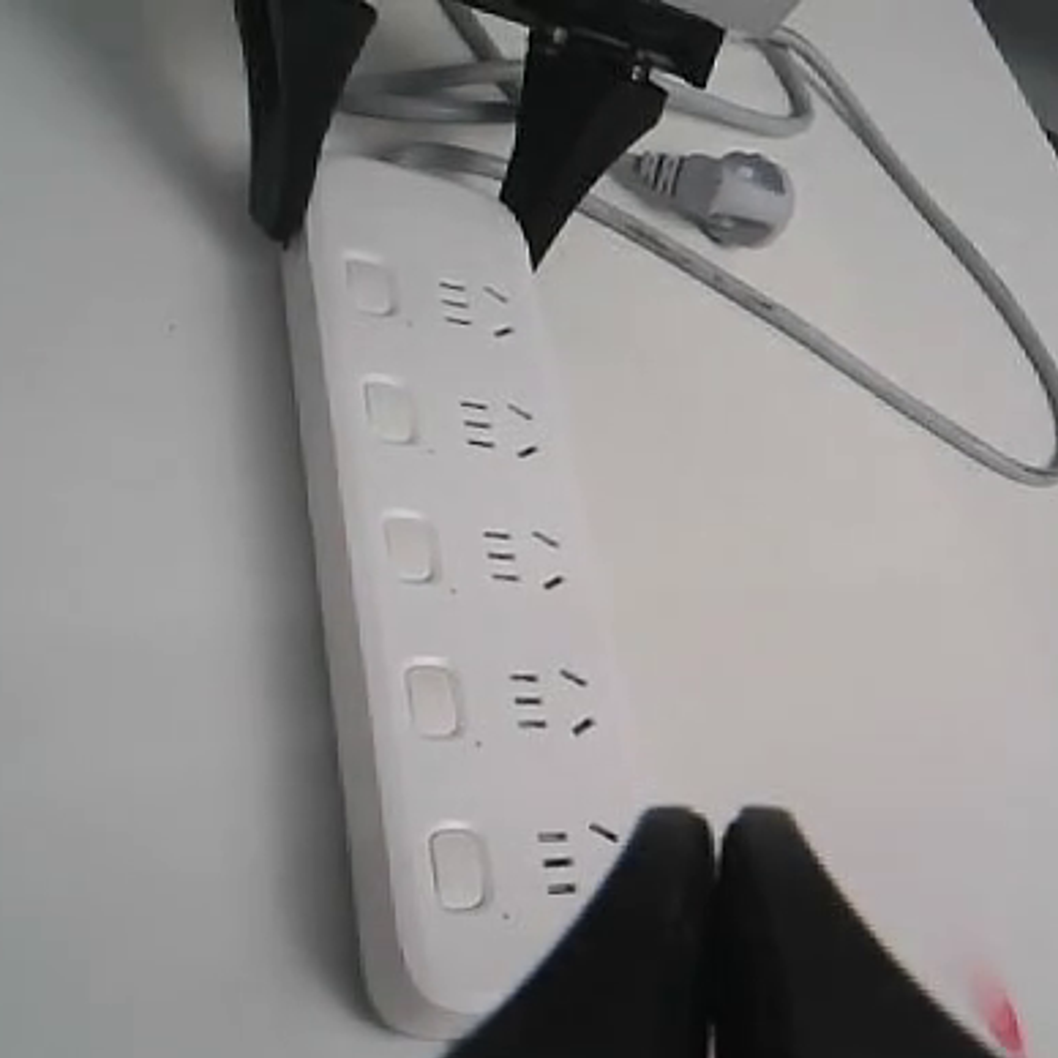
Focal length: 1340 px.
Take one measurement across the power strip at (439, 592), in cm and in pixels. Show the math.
Physical size ≈ 7.3 cm
Edge pixels: (324, 606), (597, 574)
Apparent size = √((597 - 324)² + (606 - 574)²) = 275 px
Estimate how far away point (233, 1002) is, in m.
0.291
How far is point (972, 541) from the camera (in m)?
0.517
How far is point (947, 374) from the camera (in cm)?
56.3
